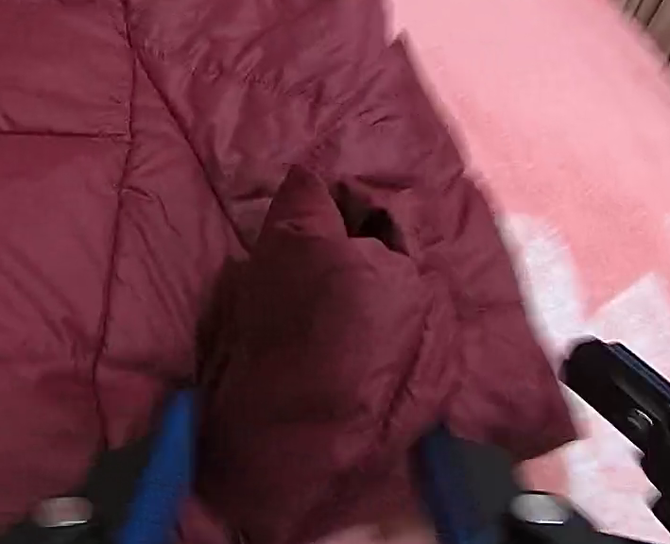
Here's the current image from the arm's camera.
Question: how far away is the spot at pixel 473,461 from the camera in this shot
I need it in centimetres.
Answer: 9.0 cm

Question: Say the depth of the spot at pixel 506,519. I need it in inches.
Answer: 3.0 in

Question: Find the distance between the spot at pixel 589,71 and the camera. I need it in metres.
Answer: 0.556 m

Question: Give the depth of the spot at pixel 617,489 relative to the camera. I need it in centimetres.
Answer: 27.5 cm

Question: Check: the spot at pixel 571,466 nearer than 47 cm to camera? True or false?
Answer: True

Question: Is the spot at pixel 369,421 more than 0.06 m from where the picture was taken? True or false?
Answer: True

